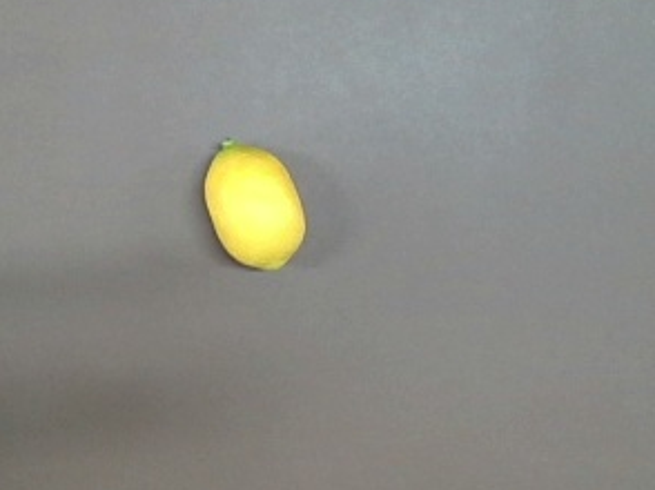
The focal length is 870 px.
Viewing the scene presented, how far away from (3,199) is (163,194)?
117 mm

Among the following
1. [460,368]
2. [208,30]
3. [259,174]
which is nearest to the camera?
[259,174]

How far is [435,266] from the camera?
636 millimetres

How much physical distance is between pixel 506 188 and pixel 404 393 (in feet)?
0.54

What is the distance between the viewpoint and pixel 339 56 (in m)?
0.61

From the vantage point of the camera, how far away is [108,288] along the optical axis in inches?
24.26

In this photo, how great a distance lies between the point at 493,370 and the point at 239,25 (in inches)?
12.14

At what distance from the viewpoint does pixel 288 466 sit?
2.115 feet

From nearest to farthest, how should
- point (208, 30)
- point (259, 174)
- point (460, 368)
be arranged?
1. point (259, 174)
2. point (208, 30)
3. point (460, 368)

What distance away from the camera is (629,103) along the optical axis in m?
0.63

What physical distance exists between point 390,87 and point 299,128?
69mm

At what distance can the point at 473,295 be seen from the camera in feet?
2.10

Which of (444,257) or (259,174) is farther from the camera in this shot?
(444,257)

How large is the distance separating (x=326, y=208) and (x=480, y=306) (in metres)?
0.13

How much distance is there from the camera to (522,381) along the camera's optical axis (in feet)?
2.14

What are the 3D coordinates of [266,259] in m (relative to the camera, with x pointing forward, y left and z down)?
(0.576, 0.042, 0.010)

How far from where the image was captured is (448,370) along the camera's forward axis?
0.65 m

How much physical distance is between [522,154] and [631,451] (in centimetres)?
23.7

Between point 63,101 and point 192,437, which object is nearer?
point 63,101

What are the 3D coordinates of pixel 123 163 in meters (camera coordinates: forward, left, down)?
(0.606, 0.146, -0.058)

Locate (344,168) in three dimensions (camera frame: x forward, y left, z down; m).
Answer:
(0.621, -0.010, -0.054)

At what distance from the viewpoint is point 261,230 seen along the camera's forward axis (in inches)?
22.18
